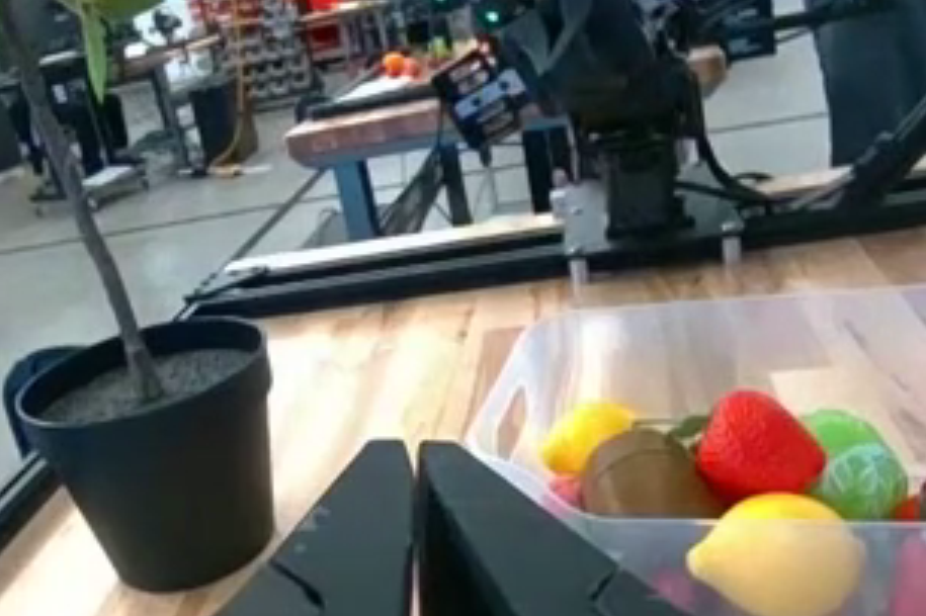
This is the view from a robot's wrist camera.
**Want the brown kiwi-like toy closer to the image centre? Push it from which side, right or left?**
right

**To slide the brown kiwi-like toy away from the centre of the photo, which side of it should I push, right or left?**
left

